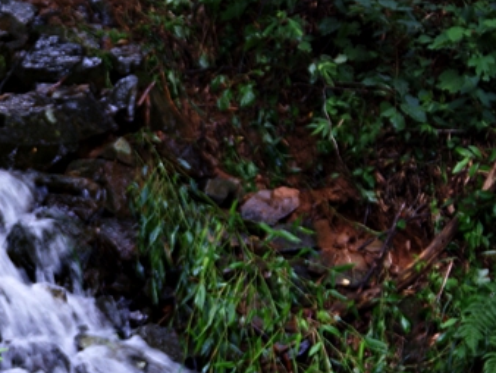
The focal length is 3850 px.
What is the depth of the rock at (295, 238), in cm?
1280.0
